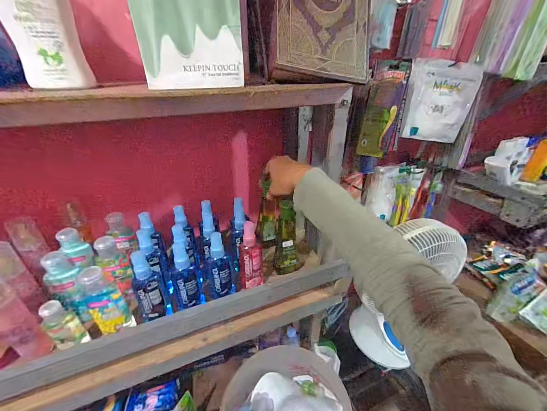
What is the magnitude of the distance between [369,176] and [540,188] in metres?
0.433

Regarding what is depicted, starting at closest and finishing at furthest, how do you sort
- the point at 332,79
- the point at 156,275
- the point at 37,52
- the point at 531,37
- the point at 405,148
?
the point at 37,52, the point at 332,79, the point at 156,275, the point at 531,37, the point at 405,148

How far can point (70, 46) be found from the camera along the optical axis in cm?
25.4

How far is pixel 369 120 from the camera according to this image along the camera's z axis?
0.567 meters

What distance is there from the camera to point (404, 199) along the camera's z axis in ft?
2.464

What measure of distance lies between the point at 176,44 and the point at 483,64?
0.672 meters

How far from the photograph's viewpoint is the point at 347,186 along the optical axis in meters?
0.680

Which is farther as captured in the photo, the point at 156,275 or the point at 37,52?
the point at 156,275

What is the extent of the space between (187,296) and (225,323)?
79 mm

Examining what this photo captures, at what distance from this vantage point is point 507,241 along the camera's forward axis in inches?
42.10

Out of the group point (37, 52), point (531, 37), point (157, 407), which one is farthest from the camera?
point (157, 407)

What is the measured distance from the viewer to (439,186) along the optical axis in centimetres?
76.3

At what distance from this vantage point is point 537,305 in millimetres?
803

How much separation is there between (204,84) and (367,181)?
2.002 feet

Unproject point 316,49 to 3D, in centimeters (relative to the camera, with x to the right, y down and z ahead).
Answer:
(5.7, -20.8, 32.2)

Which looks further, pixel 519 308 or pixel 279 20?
pixel 519 308

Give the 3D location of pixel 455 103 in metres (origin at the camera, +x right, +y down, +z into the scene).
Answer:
(0.438, -0.244, 0.579)

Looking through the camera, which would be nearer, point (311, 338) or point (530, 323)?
point (311, 338)

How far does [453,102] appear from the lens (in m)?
0.577

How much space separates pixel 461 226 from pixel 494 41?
2.690ft

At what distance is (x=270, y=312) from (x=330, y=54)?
1.392 ft

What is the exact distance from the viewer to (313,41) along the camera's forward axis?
32.0 cm

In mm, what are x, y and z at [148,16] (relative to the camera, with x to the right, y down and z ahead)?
(-123, -185, 236)
